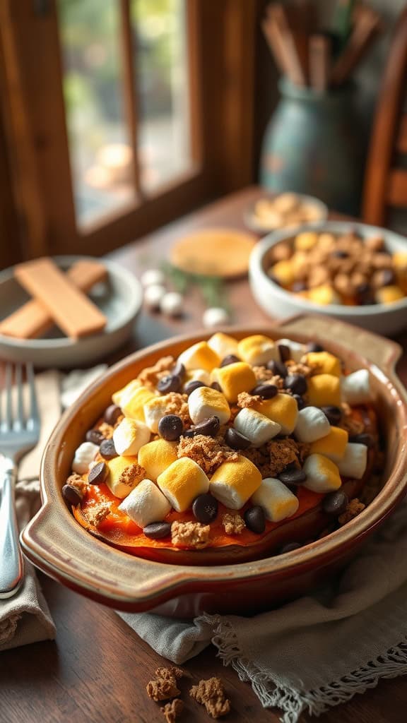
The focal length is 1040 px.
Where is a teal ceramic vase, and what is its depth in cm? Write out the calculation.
Position in the image: (315, 147)
Opposite edges: (285, 79), (338, 210)
Span in the image = √((338 - 285)² + (210 - 79)²) = 141 px
Physical span ≈ 19.7 cm
Distance from the camera = focal length · physical span / span in the image = 1040 · 19.7 / 141 = 145.3 cm
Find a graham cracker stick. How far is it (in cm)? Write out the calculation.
Position in the image: (60, 298)
Opposite edges: (19, 264), (96, 331)
Span in the image = √((96 - 19)² + (331 - 264)²) = 102 px
Physical span ≈ 9.7 cm
Distance from the camera = focal length · physical span / span in the image = 1040 · 9.7 / 102 = 98.9 cm
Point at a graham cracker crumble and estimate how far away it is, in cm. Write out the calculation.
Position in the image: (205, 451)
Opposite edges: (178, 445), (237, 458)
Span in the image = √((237 - 178)² + (458 - 445)²) = 60 px
Physical span ≈ 4.3 cm
Distance from the camera = focal length · physical span / span in the image = 1040 · 4.3 / 60 = 74.5 cm
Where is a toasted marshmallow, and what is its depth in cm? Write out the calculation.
Position in the image: (182, 483)
Opposite edges: (171, 505), (194, 462)
Span in the image = √((194 - 171)² + (505 - 462)²) = 49 px
Physical span ≈ 3.4 cm
Distance from the camera = focal length · physical span / span in the image = 1040 · 3.4 / 49 = 72.2 cm
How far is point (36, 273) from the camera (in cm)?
101.5
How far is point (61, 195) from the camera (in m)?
1.396
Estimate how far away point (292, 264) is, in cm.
103.1
